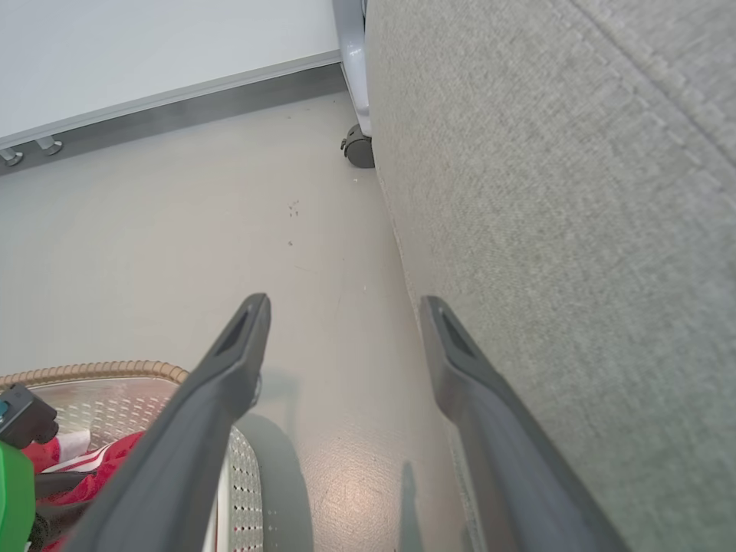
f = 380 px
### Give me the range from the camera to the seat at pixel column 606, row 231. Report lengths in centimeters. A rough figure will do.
It's roughly 10 cm from the lens.

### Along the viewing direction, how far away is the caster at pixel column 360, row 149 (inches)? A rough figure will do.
The depth is 21 in.

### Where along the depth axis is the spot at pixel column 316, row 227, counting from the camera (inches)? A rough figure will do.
20 in from the camera.

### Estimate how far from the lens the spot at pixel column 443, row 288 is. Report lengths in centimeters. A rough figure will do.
18 cm or so.

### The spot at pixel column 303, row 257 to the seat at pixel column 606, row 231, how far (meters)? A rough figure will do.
Around 0.40 m.

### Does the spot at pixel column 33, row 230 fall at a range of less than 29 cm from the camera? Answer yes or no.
no

